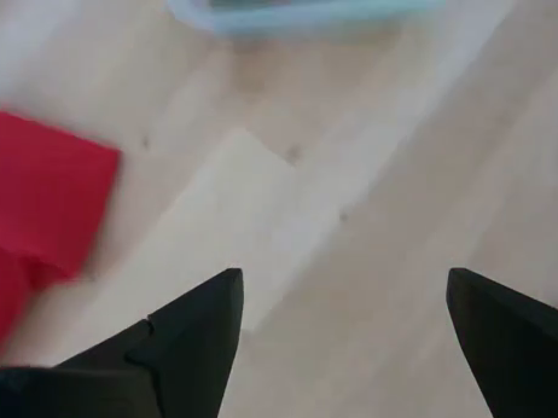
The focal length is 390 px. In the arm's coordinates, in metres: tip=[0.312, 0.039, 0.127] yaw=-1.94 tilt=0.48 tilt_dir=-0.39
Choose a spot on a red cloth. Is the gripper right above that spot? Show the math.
Red cloth: pixel (18, 179)
Going straight down, the gripper lands at: (329, 279)
Error right in the image ≈ -0.173 m
Error up in the image ≈ 0.056 m
Image right, in the arm's axes = (cos(yaw), sin(yaw)) = (cos(-1.94), sin(-1.94)) = (-0.361, -0.933)
Image up, in the arm's axes = (-sin(yaw), cos(yaw)) = (0.933, -0.361)
Move = error right · image right + error up · image up = -0.173 · (-0.361, -0.933) + 0.056 · (0.933, -0.361) = (0.115, 0.141) m
Target = tip + move = (0.312, 0.039) + (0.115, 0.141) = (0.427, 0.180) m
Distance to move = √(0.115² + 0.141²) = 0.182 m
Lined up (within 0.02 m)? 0.182 ≥ 0.02, so no
